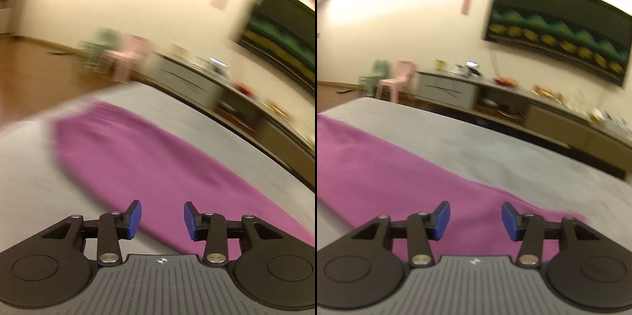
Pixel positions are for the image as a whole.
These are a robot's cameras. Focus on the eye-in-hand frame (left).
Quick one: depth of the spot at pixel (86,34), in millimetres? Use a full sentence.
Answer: In camera coordinates, the spot at pixel (86,34) has a depth of 1897 millimetres.
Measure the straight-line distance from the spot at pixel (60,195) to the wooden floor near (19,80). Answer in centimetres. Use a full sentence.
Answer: The straight-line distance between the spot at pixel (60,195) and the wooden floor near (19,80) is 156.7 centimetres.
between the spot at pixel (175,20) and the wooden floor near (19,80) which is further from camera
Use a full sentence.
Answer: Of the spot at pixel (175,20) and the wooden floor near (19,80), the camera is farther from the spot at pixel (175,20).
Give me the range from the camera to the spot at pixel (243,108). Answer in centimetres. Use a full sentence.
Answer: The depth of the spot at pixel (243,108) is 142.6 centimetres.
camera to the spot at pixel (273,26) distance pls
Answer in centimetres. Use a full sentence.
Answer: The spot at pixel (273,26) sits 105.2 centimetres from the camera.
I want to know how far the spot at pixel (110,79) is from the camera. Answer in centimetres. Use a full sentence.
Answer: The estimated depth of the spot at pixel (110,79) from the camera is 150.2 centimetres.
